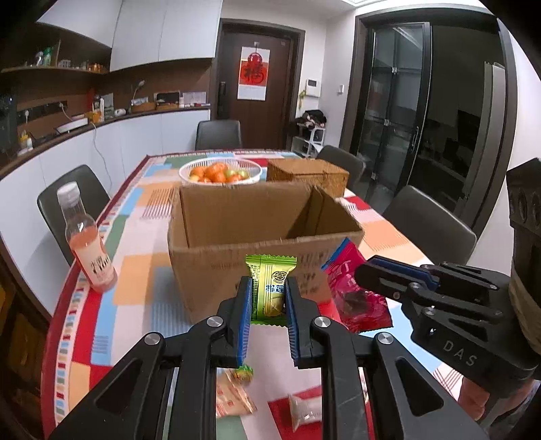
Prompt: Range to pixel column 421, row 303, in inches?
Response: 3.7in.

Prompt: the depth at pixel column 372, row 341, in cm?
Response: 6.9cm.

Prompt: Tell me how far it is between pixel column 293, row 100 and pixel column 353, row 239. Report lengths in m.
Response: 2.357m.

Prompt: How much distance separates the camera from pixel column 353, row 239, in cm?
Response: 24.0cm.

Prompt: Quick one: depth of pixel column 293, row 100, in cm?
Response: 204.2cm.

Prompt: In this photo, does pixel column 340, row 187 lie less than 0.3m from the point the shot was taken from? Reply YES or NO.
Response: NO.

